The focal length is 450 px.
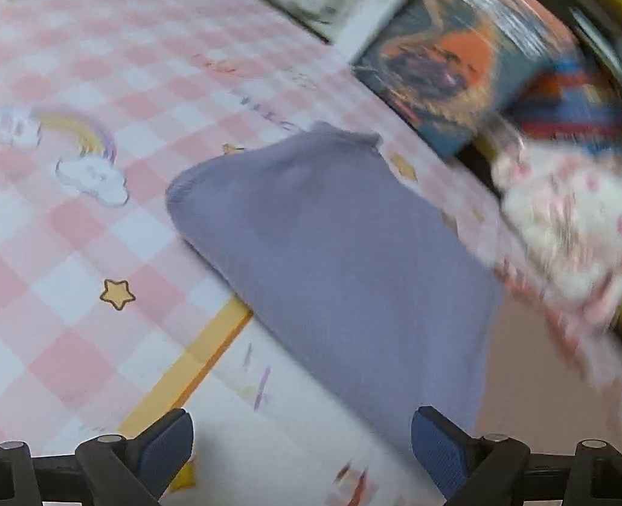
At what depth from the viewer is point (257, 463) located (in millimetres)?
177

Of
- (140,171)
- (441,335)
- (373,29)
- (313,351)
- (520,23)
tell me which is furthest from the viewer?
(373,29)

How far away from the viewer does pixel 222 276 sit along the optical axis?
235 mm

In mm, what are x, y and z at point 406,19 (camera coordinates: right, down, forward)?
(115, -287, 490)

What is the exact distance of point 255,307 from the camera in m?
0.224

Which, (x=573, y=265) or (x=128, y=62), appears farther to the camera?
(x=573, y=265)

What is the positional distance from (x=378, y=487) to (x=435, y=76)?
0.454 metres

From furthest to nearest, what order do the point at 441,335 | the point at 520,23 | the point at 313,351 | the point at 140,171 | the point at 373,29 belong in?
1. the point at 373,29
2. the point at 520,23
3. the point at 441,335
4. the point at 140,171
5. the point at 313,351

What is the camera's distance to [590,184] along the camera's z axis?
458mm

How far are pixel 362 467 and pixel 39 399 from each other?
0.151m

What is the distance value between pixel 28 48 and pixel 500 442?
0.374 m

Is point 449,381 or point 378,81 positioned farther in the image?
point 378,81

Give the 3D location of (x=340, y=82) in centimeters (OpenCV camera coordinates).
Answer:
(3.6, -20.9, 52.5)

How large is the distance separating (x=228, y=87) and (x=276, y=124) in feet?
0.181

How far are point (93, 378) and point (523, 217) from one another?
0.488 meters

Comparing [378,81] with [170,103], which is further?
[378,81]

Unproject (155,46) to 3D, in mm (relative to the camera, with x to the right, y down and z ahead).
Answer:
(-136, -188, 358)

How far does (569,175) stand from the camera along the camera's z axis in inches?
18.72

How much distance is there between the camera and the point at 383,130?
0.497m

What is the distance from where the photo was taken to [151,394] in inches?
6.87

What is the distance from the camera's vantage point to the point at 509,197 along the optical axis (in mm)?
518

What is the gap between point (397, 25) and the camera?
0.498 m

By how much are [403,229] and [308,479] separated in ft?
0.685
